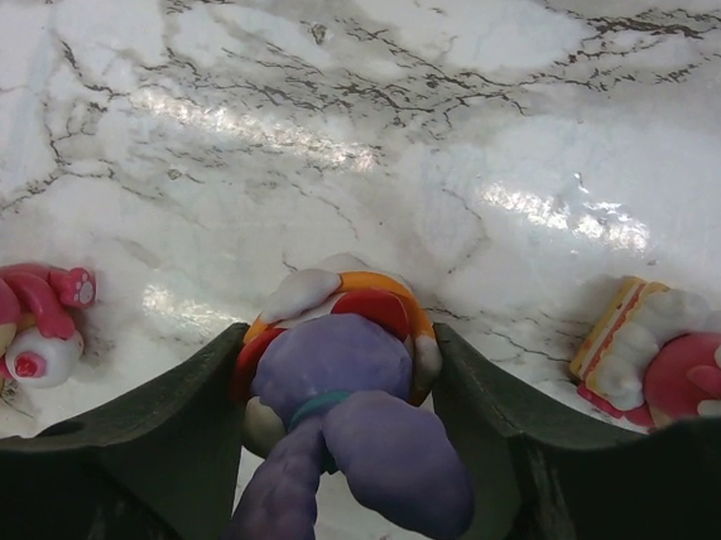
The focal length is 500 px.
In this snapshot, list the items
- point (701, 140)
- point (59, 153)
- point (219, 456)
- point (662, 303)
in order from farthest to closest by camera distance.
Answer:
1. point (59, 153)
2. point (701, 140)
3. point (662, 303)
4. point (219, 456)

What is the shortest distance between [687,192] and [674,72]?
1.50 inches

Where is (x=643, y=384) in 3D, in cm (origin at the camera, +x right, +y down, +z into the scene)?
(7.6, 3.1, 13.2)

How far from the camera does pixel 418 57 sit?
0.536 feet

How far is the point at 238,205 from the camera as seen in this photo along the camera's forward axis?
175 millimetres

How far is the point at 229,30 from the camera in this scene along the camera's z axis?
0.170 meters

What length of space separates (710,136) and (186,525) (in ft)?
0.592

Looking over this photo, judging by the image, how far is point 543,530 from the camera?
61mm

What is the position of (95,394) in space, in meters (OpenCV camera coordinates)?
(-0.101, 0.048, 0.188)

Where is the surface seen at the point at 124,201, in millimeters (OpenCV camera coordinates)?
(-86, -25, 180)

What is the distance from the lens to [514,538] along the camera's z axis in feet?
0.226

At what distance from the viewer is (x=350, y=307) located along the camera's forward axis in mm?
121

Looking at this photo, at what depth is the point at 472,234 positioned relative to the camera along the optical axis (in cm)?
16.6

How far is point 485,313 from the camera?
168 millimetres

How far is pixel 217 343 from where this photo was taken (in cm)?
12.5

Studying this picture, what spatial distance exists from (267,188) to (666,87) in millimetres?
134

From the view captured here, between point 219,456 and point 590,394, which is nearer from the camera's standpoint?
point 219,456

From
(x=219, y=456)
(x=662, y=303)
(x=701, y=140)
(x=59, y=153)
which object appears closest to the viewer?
(x=219, y=456)

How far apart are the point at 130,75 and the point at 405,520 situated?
0.171m

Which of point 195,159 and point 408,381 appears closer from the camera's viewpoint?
point 408,381

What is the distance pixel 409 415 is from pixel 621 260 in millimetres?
112

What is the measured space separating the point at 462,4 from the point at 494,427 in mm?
140

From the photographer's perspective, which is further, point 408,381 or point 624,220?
point 624,220
